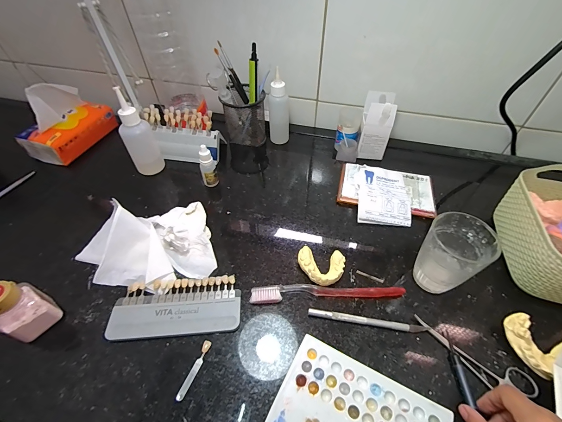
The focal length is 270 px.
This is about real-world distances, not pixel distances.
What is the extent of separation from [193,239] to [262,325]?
0.15 m

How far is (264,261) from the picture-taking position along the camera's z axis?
0.38 m

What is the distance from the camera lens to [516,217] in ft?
1.18

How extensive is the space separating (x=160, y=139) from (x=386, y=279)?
16.88 inches

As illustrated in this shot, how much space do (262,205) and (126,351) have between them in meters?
0.26

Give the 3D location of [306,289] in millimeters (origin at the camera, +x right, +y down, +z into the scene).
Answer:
(33, 100, 345)

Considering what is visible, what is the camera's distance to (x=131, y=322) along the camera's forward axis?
0.32 metres

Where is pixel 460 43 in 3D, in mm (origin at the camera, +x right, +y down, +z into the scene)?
(348, -324, 516)

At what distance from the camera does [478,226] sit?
0.30 m

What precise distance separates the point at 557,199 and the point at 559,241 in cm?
10.0

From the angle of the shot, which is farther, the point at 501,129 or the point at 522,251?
the point at 501,129

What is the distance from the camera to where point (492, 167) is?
0.58 meters

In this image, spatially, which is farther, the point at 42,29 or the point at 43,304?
the point at 42,29

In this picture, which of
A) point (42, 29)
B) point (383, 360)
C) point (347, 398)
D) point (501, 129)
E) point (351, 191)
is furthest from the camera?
point (42, 29)

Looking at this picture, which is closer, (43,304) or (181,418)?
(181,418)

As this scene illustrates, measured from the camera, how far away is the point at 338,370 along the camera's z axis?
0.28m

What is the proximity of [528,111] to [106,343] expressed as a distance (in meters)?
0.75

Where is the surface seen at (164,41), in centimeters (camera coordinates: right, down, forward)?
(-21.0, -30.4, 49.2)

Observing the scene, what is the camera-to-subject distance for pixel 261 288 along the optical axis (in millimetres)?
336

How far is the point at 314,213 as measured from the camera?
0.43 m

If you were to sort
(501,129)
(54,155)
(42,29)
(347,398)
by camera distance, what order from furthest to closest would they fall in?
(42,29) → (54,155) → (501,129) → (347,398)

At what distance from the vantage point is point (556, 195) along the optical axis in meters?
0.38

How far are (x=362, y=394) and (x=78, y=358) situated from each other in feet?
0.98
